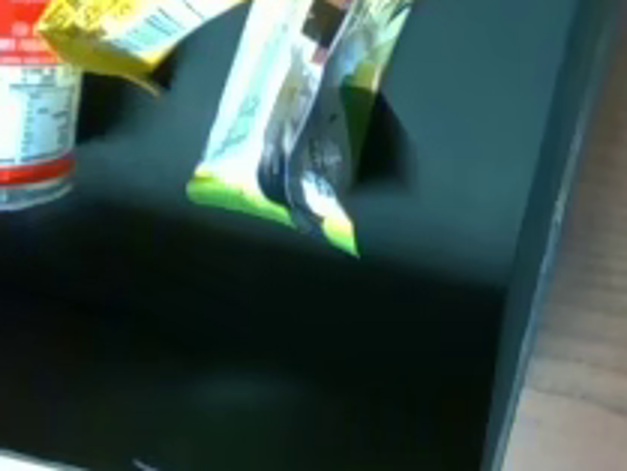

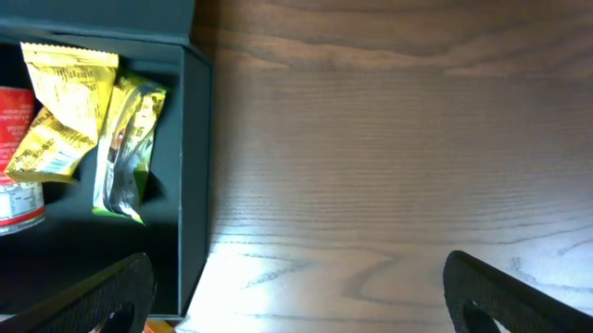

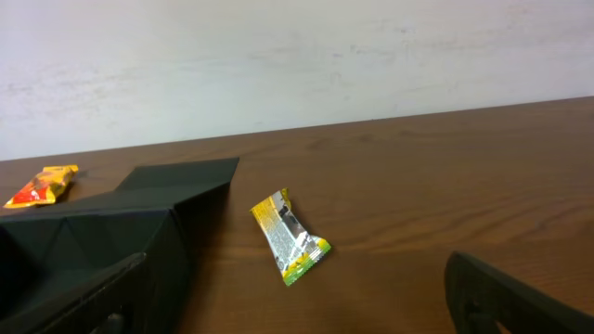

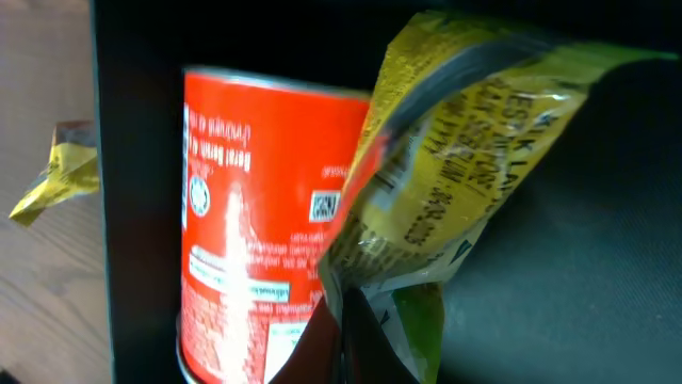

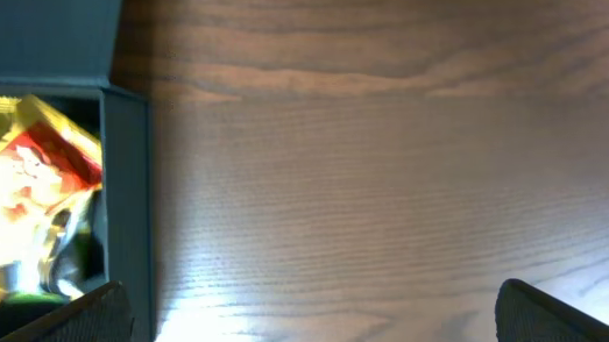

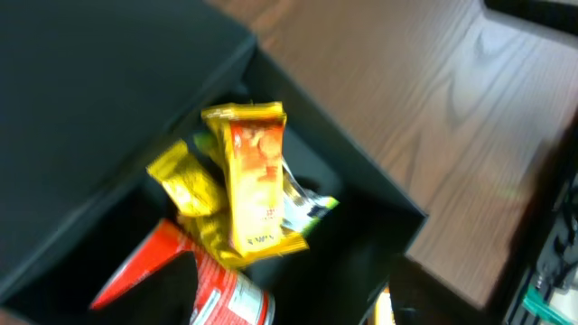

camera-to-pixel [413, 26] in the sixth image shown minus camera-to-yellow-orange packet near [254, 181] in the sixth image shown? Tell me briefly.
Around 122 mm, I think.
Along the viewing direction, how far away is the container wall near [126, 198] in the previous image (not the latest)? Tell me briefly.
Depth: 214 mm.
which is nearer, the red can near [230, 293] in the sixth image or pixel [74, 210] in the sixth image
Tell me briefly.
Pixel [74, 210] in the sixth image, I think.
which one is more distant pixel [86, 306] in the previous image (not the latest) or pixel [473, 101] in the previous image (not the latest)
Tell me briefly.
Looks like pixel [473, 101] in the previous image (not the latest).
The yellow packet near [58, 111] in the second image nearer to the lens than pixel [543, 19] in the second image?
Yes.
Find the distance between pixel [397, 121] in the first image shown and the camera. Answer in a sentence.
The depth is 269 mm.
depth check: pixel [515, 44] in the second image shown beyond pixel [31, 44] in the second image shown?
Yes.
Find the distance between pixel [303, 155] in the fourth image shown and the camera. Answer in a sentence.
It's roughly 84 mm from the lens.
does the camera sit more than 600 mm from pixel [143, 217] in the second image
No.
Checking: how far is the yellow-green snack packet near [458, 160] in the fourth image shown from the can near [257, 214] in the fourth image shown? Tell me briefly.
Looks like 50 mm.
